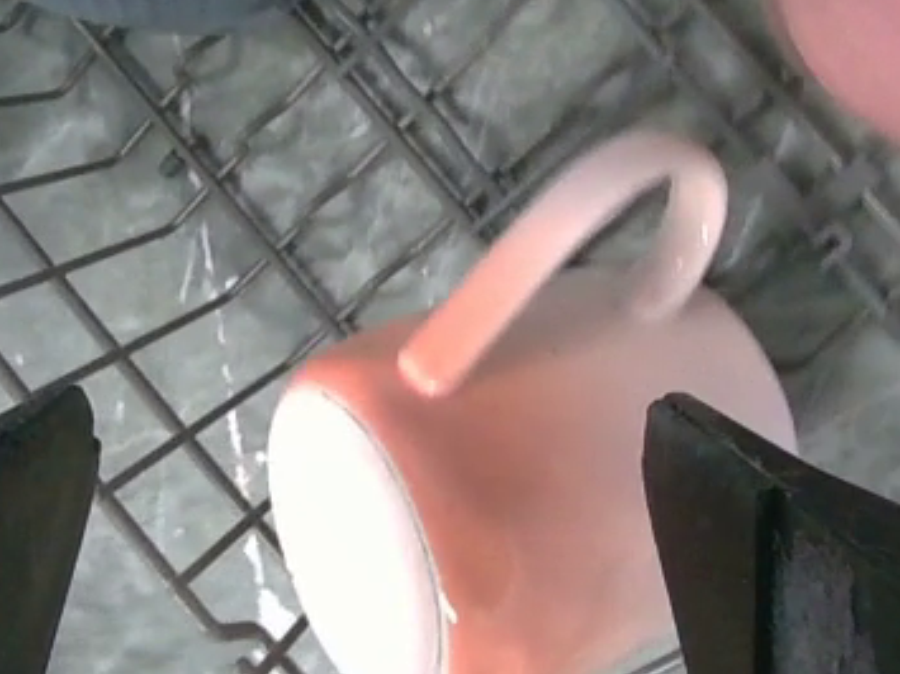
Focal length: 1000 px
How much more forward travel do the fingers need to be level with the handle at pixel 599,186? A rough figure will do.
Close to 2 inches.
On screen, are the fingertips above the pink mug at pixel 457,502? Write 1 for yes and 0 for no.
1.
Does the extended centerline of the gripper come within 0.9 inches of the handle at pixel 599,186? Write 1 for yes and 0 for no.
0
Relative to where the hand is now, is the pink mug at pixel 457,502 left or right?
Confirmed: right.
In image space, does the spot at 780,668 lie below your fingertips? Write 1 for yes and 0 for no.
1.
